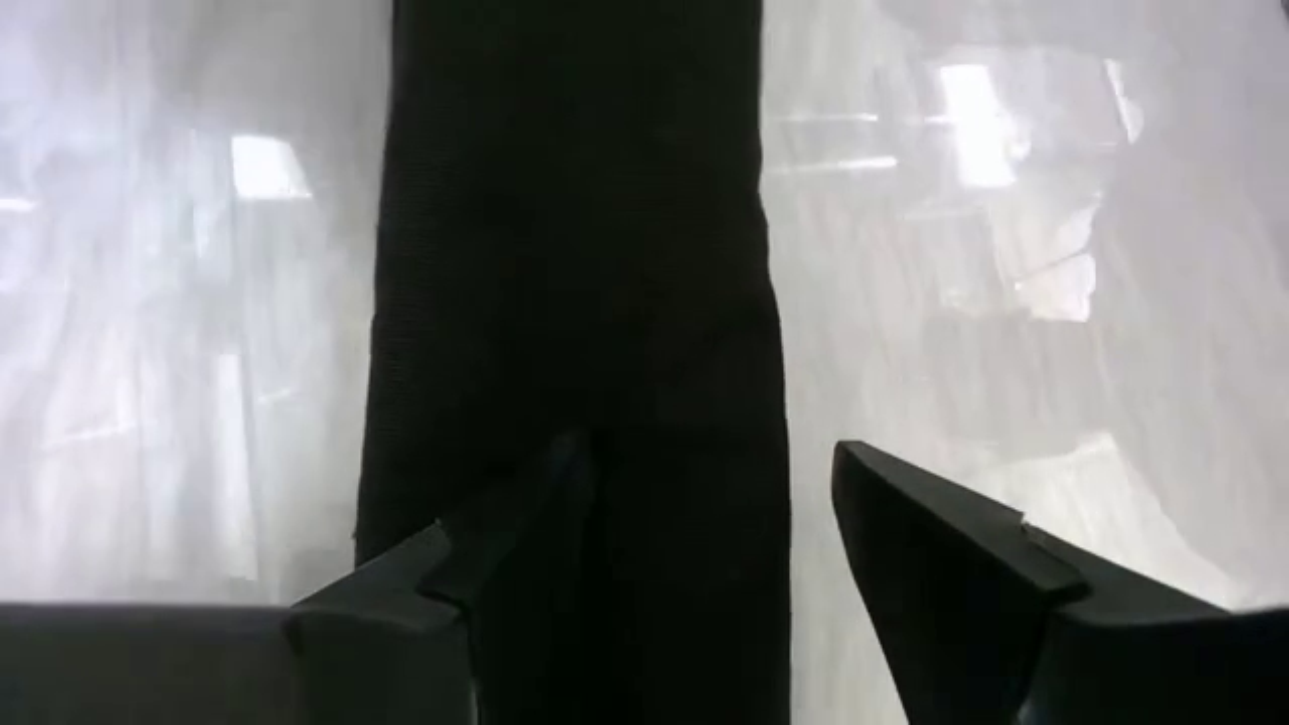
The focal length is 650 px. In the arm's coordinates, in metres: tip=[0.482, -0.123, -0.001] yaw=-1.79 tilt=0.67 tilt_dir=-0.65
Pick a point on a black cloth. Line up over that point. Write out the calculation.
Black cloth: pixel (575, 303)
Spot straight below the gripper: (709, 482)
Error right in the picture ≈ -0.024 m
Error up in the picture ≈ 0.029 m
Picture right, in the arm's axes = (cos(yaw), sin(yaw)) = (cos(-1.79), sin(-1.79)) = (-0.217, -0.976)
Picture up, in the arm's axes = (-sin(yaw), cos(yaw)) = (0.976, -0.217)
Move = error right × picture right + error up × picture up = -0.024 × (-0.217, -0.976) + 0.029 × (0.976, -0.217) = (0.034, 0.017) m
New position = tip + move = (0.482, -0.123) + (0.034, 0.017) = (0.516, -0.106) m
Length of the move = √(0.034² + 0.017²) = 0.038 m
Lined up before the move (within 0.02 m)? 0.038 ≥ 0.02, so no
